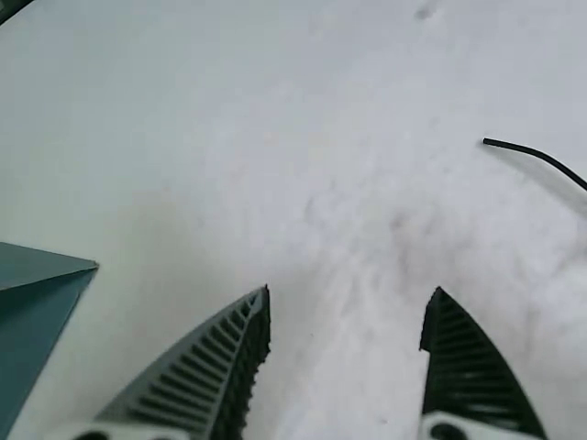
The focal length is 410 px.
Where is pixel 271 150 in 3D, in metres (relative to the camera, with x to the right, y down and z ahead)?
(-0.014, -0.044, 0.262)

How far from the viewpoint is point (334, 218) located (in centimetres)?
23.1

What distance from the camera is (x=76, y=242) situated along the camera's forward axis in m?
0.242

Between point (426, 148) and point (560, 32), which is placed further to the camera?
point (560, 32)

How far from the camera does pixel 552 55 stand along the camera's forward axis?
0.912 feet

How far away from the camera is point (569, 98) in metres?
0.256

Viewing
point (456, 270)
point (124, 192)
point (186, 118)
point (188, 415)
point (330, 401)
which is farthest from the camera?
point (186, 118)

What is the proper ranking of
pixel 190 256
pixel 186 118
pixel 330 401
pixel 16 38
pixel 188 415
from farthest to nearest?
pixel 16 38, pixel 186 118, pixel 190 256, pixel 330 401, pixel 188 415

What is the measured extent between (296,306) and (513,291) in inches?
4.10

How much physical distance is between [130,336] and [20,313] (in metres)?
0.062

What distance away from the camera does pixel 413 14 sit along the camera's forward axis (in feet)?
1.041

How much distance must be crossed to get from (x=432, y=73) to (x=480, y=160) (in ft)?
0.256

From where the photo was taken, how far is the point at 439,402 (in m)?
0.086

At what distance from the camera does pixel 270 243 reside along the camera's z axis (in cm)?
22.7

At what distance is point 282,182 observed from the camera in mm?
248

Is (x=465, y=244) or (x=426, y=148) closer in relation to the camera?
(x=465, y=244)

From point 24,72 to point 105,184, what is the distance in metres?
0.155

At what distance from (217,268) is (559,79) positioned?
0.804 ft

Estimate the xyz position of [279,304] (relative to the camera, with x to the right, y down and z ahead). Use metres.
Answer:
(-0.008, 0.043, 0.208)

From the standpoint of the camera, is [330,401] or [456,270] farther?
[456,270]

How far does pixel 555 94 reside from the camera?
259 mm

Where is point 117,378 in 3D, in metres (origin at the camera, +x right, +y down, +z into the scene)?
(-0.084, 0.075, 0.198)

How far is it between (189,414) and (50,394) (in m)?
0.159
